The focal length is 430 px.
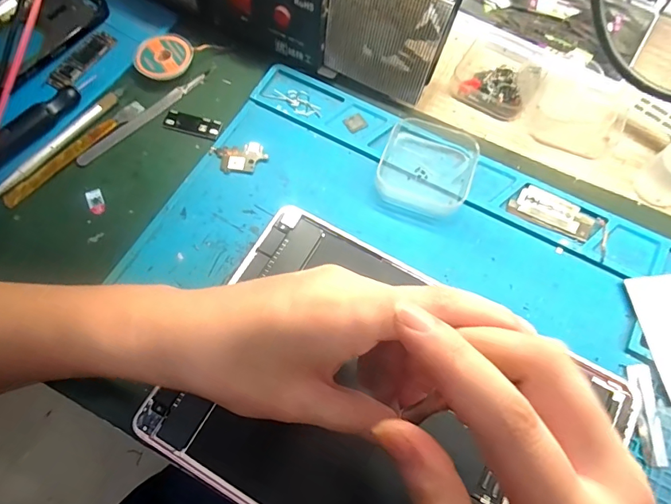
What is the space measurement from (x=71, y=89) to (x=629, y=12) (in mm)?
466

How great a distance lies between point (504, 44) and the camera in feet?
1.251

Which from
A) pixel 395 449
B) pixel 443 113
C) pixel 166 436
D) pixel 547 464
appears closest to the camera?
pixel 547 464

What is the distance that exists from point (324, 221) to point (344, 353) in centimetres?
14.3

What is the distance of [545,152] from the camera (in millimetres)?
346

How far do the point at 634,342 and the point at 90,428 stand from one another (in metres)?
1.080

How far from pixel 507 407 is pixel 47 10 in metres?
0.441

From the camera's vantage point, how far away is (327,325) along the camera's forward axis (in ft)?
0.539

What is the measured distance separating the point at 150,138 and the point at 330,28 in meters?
0.154

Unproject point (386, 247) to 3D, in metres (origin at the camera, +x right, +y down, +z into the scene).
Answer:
(0.034, -0.001, 0.298)

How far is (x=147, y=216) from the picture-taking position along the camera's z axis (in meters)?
0.291

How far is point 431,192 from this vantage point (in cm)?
31.4

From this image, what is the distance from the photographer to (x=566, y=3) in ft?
1.324

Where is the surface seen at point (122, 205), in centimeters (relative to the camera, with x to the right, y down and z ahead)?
(-15.3, -3.2, 29.8)

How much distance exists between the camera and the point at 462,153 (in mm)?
330

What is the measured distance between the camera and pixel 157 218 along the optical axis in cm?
29.2

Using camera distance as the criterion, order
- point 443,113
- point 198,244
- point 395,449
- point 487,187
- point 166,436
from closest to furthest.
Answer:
point 395,449, point 166,436, point 198,244, point 487,187, point 443,113

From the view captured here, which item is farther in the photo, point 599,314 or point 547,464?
point 599,314

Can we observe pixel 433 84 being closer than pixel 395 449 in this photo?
No

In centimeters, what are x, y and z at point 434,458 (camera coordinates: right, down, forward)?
(3.7, 7.8, 15.7)

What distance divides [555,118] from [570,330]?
0.563 feet

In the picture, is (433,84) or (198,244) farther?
(433,84)

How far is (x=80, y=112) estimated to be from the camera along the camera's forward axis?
322 millimetres
